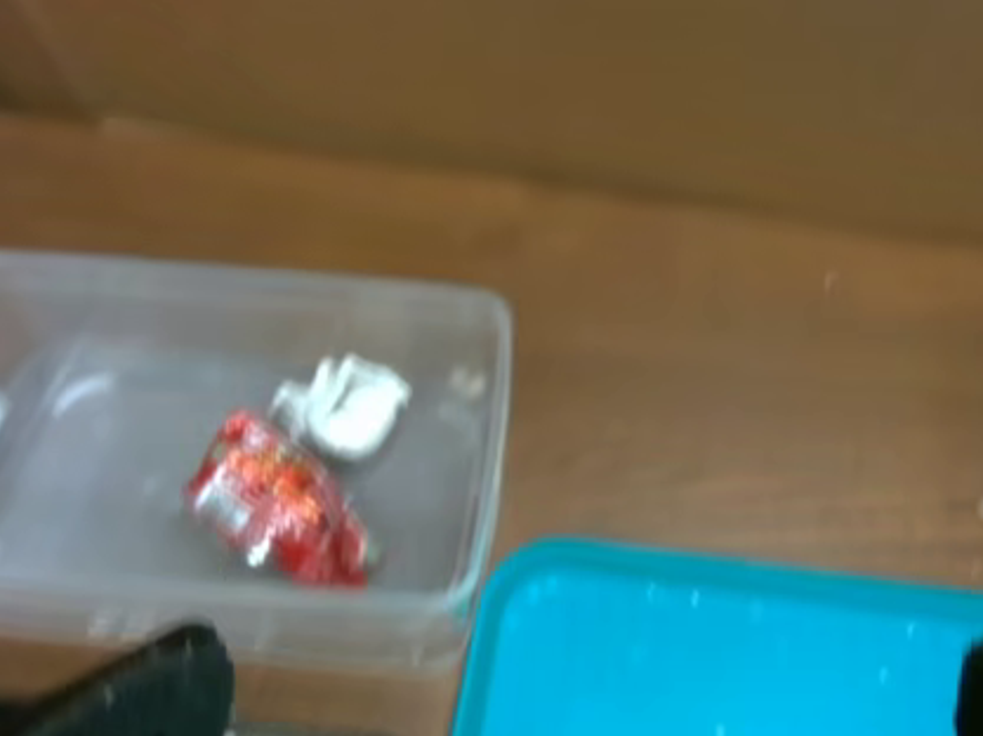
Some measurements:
To line up with the red wrapper, the gripper must shift left.
In the gripper's forward direction, the gap from the tips to the red wrapper measures 307 millimeters.
